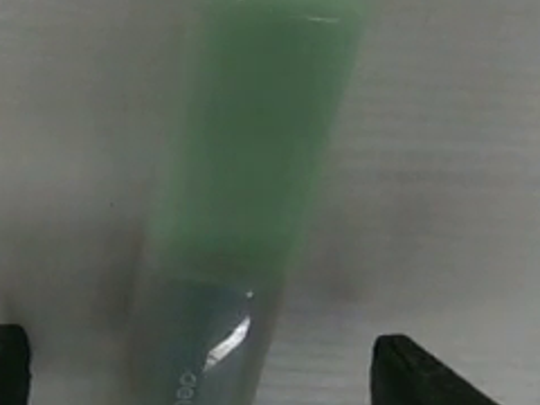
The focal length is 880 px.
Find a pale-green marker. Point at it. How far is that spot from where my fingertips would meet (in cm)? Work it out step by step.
Where the fingertips would meet: pixel (194, 347), depth ≈ 14.9 cm
Pale-green marker: pixel (268, 75), depth ≈ 13.0 cm
Forward = object depth - fingertip depth = 13.0 - 14.9 = -1.9 cm
Right of the fingertips ≈ 1.2 cm
Down from the fingertips ≈ -4.2 cm
Total distance = √(forward² + right² + down²) = √((-1.9)² + 1.2² + (-4.2)²) = 4.8 cm
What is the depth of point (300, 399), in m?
0.162
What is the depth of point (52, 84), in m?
0.130
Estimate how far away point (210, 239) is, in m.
0.141
